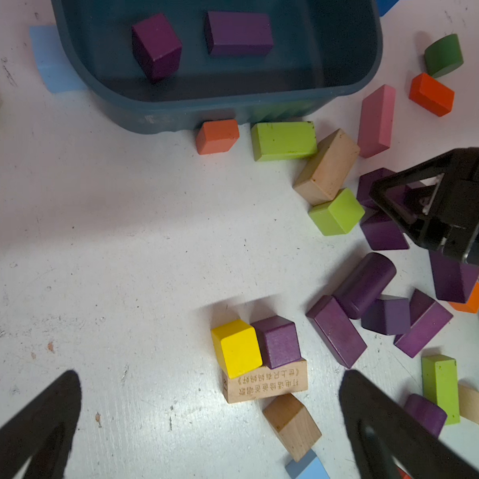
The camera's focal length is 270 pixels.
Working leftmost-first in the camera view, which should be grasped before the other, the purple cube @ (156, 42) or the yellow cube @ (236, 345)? the purple cube
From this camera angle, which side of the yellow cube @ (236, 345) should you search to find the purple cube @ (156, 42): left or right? left
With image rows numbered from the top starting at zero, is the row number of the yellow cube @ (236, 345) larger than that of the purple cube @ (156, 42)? yes
